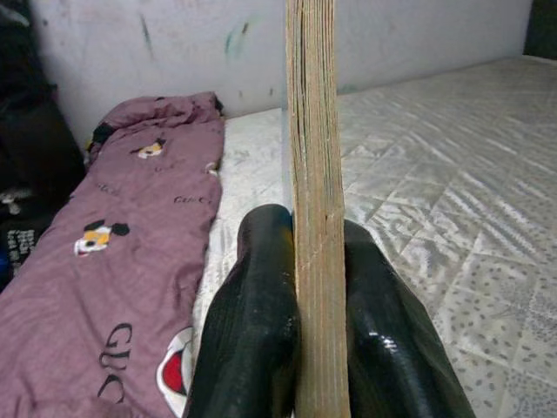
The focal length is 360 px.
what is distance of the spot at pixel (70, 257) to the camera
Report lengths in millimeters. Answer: I'd estimate 757 millimeters.
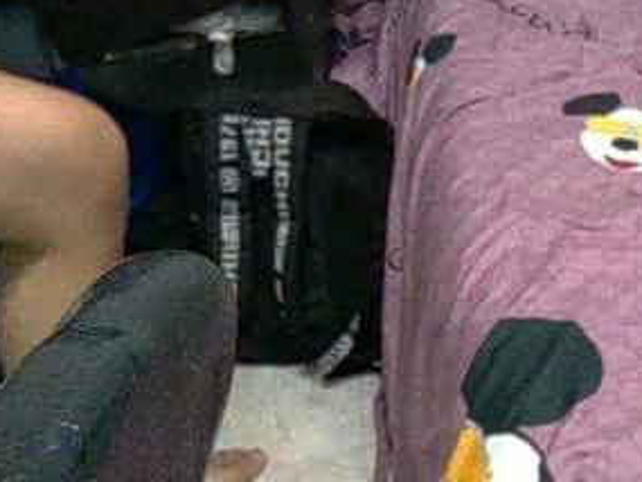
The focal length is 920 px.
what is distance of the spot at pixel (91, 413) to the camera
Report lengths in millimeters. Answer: I'd estimate 71 millimeters.
